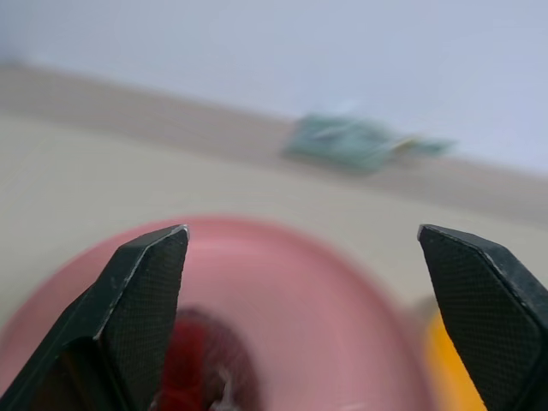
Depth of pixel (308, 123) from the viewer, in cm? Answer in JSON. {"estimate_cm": 51.7}
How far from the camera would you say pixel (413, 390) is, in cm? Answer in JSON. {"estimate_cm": 16.1}
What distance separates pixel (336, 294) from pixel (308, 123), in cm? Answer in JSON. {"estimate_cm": 35.3}
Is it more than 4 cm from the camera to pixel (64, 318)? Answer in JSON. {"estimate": true}
